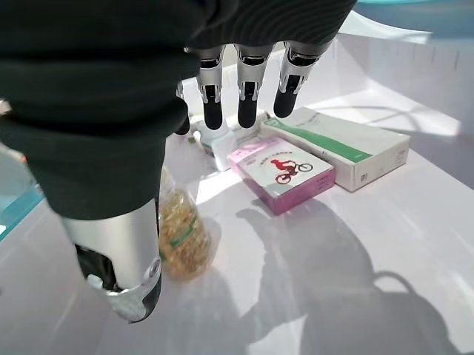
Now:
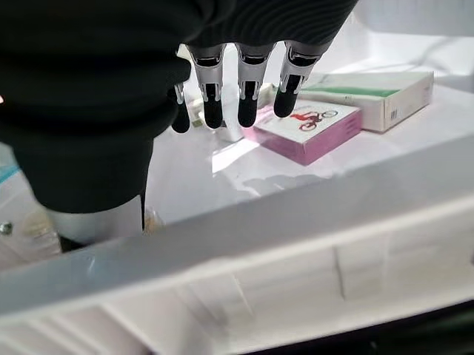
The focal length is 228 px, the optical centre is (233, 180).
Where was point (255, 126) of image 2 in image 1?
[240, 164]
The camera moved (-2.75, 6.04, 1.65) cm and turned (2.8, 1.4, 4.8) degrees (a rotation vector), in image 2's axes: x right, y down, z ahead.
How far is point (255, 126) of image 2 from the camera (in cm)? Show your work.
Match in image 1: (240, 164)
Lens distortion: small
Without the rotation = (240, 164) rotated by (-2.8, -1.4, -4.8) degrees = (234, 175)
Disparity in y = 175 - 126 = 49 px
Pixels from centre = 175 - 180 = -5 px
Depth = (focal length * move down - pixels from centre * move ahead) / disparity = (228 * 6.04 - (-5) * 1.65) / 49 = (1377.12 - (-8.25)) / 49 = 1385.37 / 49 = 28.3 cm
